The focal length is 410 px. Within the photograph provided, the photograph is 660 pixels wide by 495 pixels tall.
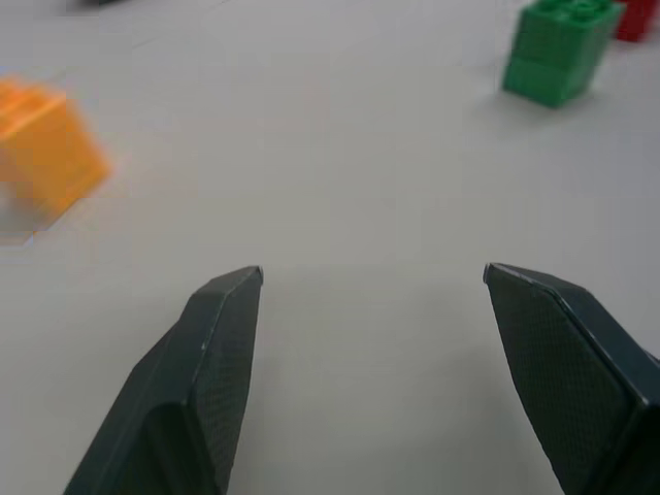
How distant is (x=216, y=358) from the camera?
66 mm

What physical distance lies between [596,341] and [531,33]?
17.2cm

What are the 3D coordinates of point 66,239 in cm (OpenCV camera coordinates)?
(-10.2, -0.4, 15.6)

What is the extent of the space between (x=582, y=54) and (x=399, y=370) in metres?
0.164

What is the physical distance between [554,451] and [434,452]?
24 millimetres

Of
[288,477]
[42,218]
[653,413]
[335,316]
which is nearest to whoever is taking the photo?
[653,413]

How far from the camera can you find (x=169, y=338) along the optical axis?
66 mm

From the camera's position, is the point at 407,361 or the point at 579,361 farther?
the point at 407,361

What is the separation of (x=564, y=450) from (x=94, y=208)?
178 millimetres

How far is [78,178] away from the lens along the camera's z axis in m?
0.167

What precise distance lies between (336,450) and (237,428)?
2.8cm

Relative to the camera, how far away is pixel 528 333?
79mm

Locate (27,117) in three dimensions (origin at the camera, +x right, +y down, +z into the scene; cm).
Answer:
(-11.2, -4.9, 14.8)

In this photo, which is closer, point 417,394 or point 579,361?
point 579,361

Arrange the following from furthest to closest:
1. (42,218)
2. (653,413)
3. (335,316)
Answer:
(42,218) > (335,316) > (653,413)

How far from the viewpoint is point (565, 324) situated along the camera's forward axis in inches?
2.65

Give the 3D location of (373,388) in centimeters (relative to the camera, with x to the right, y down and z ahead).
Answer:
(1.1, 3.5, 10.1)

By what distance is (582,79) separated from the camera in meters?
0.189

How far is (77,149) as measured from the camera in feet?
0.536

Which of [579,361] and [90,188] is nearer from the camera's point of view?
[579,361]

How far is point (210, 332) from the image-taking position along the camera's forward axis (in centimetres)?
6.6

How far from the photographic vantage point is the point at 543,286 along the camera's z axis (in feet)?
0.248
